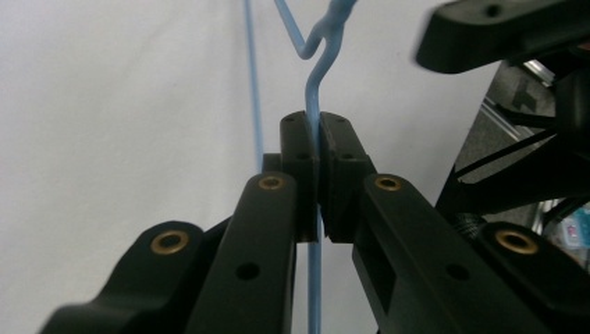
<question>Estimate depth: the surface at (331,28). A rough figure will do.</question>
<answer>0.10 m</answer>
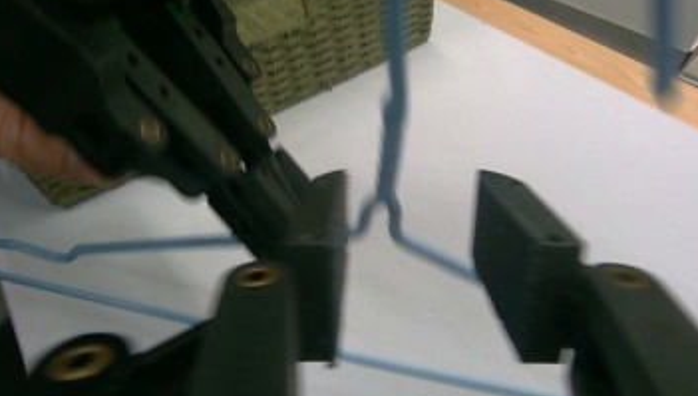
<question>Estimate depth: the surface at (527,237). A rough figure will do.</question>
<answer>0.08 m</answer>
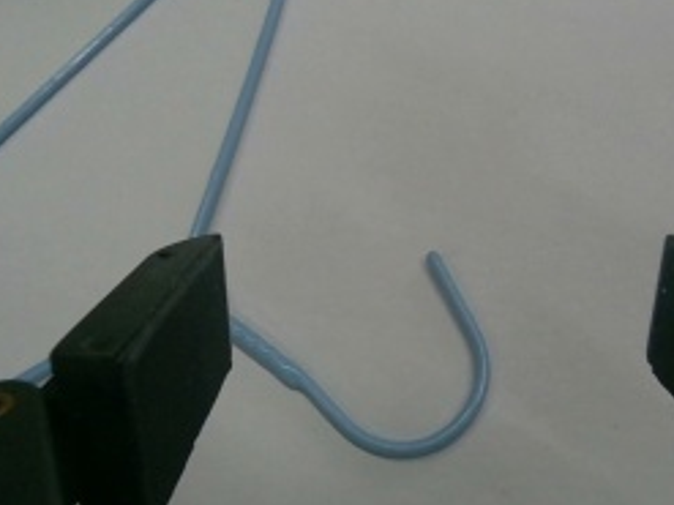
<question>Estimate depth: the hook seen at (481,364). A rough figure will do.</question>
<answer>0.17 m</answer>
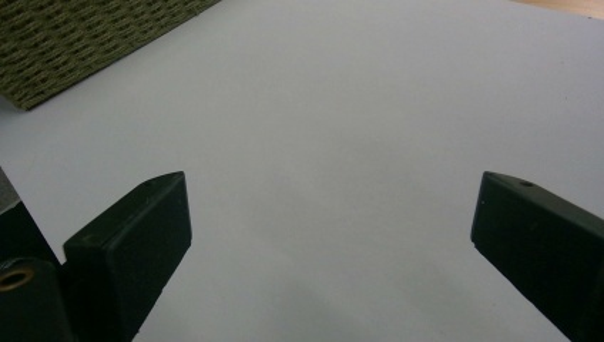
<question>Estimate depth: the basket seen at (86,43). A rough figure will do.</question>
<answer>0.34 m</answer>
